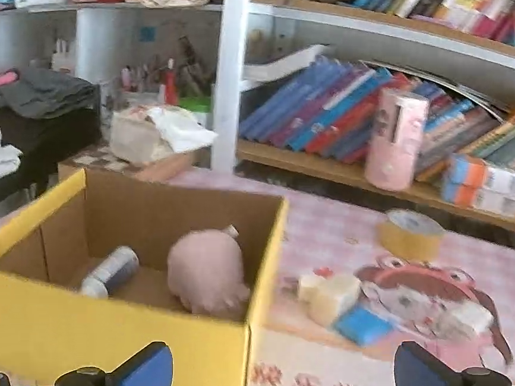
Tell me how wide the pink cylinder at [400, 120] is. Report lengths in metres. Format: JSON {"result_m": 0.08}
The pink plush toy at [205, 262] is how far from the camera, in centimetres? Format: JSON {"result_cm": 42}
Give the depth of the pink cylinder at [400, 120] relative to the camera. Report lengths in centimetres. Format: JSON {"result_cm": 67}
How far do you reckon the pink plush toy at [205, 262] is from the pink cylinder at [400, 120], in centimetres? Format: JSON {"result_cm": 42}
